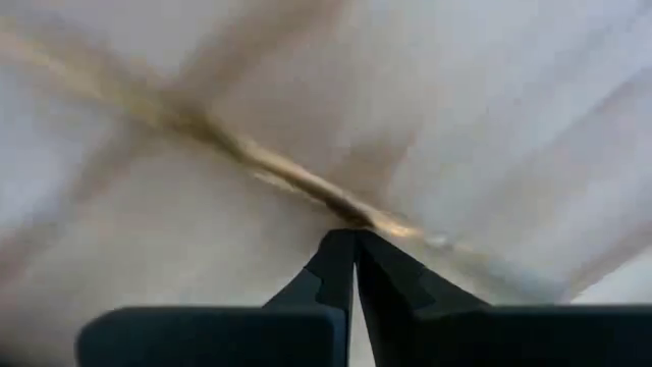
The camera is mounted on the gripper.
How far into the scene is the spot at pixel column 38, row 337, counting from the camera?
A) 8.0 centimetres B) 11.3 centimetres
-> B
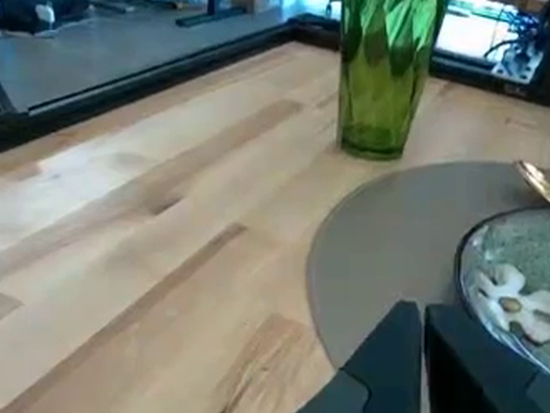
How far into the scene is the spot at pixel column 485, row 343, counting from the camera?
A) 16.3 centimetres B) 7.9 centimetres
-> B
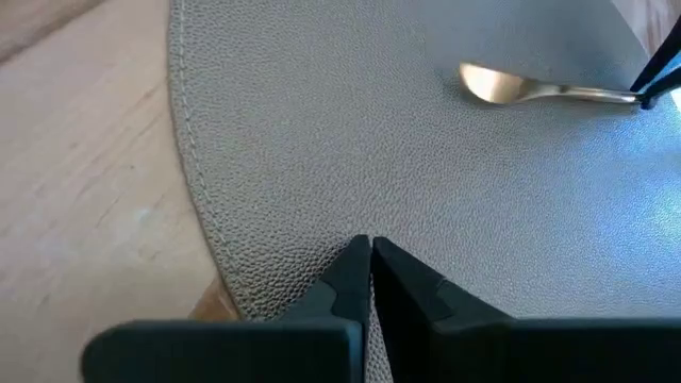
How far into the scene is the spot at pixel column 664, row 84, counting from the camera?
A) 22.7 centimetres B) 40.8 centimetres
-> A
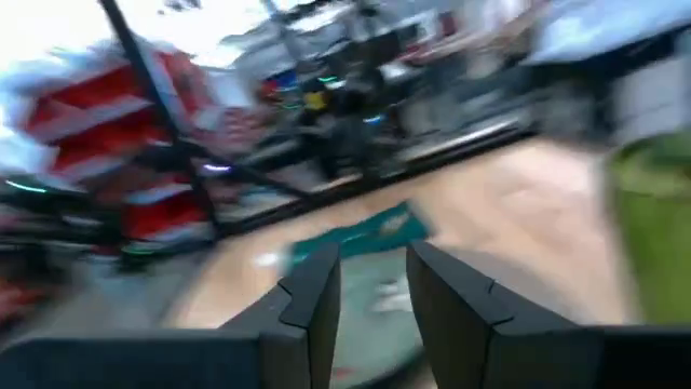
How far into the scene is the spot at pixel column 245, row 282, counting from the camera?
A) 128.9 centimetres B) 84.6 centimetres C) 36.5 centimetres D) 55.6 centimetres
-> D
